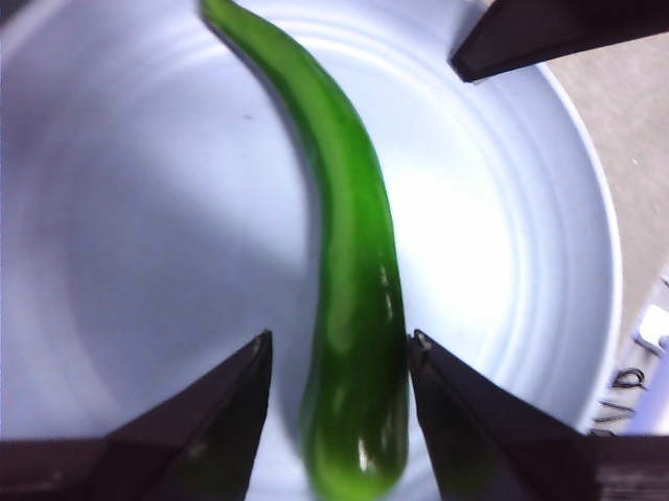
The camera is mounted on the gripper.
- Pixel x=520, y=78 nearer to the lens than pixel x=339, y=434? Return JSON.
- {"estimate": false}
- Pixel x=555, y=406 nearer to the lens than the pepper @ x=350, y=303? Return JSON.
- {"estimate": false}
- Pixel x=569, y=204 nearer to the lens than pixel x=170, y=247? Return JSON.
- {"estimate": false}
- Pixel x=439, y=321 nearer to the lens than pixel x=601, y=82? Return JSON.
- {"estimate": true}
